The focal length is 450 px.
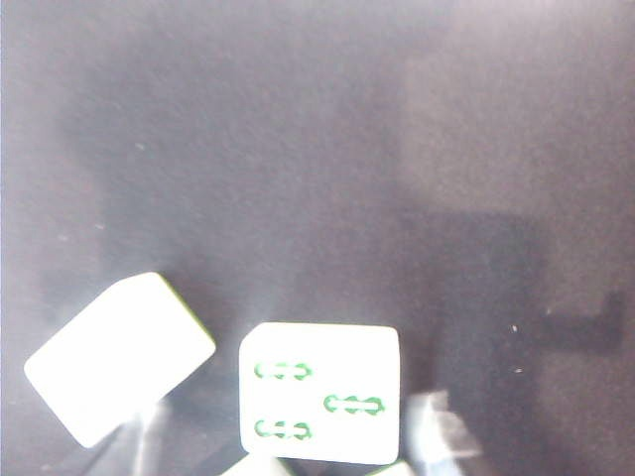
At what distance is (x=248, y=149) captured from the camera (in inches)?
5.66

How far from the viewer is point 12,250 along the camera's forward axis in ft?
0.521

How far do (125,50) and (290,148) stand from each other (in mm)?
63

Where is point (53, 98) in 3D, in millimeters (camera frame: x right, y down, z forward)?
(-92, -47, 152)

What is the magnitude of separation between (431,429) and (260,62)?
0.374ft

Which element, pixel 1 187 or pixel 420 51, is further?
pixel 1 187

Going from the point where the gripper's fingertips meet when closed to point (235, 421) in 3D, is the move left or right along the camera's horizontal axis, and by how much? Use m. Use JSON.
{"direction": "left", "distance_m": 0.021}

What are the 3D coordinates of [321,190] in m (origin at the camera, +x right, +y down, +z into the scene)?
(-0.001, -0.015, 0.142)

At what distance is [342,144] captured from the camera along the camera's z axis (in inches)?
5.49

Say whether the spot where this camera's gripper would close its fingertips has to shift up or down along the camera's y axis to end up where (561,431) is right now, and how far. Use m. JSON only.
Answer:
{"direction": "down", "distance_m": 0.020}

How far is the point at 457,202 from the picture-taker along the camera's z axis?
0.136m

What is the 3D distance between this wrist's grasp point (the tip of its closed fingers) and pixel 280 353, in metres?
0.033

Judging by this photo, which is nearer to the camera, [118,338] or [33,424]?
[118,338]

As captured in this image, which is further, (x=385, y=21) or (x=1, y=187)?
(x=1, y=187)

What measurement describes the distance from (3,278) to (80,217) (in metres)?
0.038

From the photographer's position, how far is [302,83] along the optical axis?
140 millimetres

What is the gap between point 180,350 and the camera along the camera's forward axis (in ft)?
0.427

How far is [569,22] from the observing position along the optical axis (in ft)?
0.419

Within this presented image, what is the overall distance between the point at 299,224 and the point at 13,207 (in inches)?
3.99

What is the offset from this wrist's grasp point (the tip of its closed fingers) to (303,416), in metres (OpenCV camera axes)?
(0.003, 0.012, 0.032)

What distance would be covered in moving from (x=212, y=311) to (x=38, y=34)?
0.361 feet

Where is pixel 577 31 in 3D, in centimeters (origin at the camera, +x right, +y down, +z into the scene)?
(7.1, -5.9, 12.8)

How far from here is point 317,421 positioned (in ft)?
0.413

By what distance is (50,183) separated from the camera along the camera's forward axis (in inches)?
6.09

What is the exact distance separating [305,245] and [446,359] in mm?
57
